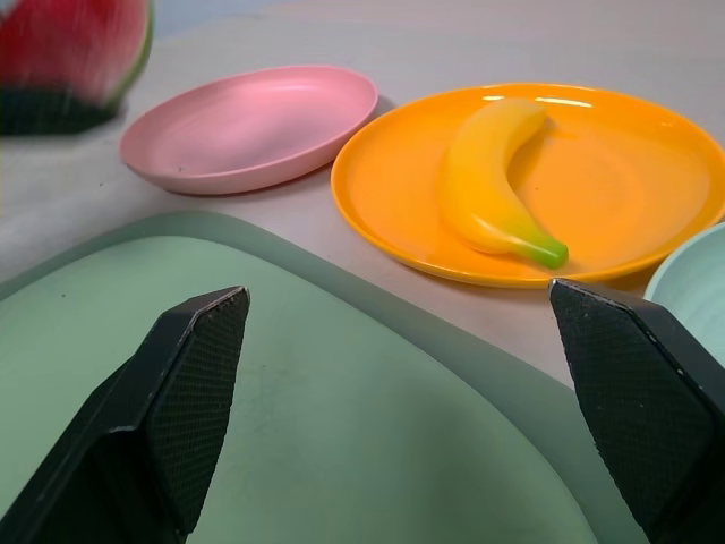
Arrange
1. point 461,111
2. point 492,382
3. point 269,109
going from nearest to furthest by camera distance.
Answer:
point 492,382
point 461,111
point 269,109

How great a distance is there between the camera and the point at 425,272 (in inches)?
8.25

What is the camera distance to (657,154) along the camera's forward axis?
0.776 ft

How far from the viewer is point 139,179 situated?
331 mm

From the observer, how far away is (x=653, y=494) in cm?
6.7

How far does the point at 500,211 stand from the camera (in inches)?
7.99

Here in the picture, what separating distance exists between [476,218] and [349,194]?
0.077 meters

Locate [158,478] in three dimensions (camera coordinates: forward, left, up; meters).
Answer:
(0.060, 0.027, -0.028)

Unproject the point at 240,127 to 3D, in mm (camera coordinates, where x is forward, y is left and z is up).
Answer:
(373, 97, 120)

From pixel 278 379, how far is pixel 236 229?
0.115 metres

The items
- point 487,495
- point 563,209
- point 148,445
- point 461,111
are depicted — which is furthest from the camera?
point 461,111

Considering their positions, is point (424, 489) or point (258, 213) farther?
point (258, 213)

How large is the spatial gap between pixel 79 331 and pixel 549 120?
0.966 ft

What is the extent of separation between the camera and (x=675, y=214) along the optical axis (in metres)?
0.200

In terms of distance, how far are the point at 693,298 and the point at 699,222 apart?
0.151 ft

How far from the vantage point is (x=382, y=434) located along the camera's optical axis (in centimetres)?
14.9

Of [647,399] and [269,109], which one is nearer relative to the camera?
[647,399]

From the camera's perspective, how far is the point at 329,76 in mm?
390

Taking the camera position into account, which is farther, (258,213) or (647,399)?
(258,213)

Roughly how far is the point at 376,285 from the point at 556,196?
108mm

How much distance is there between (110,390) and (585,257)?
0.191 meters

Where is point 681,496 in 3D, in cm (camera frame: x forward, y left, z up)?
(6.1, -4.5, -3.1)

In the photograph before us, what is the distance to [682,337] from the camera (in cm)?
6.9
